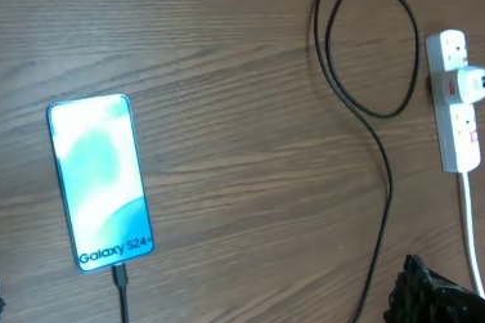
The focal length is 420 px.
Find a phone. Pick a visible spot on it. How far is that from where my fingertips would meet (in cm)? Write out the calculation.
Where the fingertips would meet: at (199, 285), depth ≈ 9.5 cm
Phone: at (91, 122), depth ≈ 39.0 cm
Forward = object depth - fingertip depth = 39.0 - 9.5 = 29.5 cm
Right of the fingertips ≈ -10.3 cm
Down from the fingertips ≈ -4.7 cm
Total distance = √(forward² + right² + down²) = √(29.5² + (-10.3)² + (-4.7)²) = 31.6 cm
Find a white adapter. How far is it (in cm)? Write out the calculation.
Position in the image: (457, 79)
Opposite edges: (454, 30), (473, 169)
Size in the image = √((473 - 454)² + (169 - 30)²) = 140 px
Actual size ≈ 20.6 cm
Depth = focal length × actual size / size in the image = 420 × 20.6 / 140 = 61.8 cm
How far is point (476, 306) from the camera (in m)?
0.07
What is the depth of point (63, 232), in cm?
38.5
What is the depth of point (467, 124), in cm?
61.1
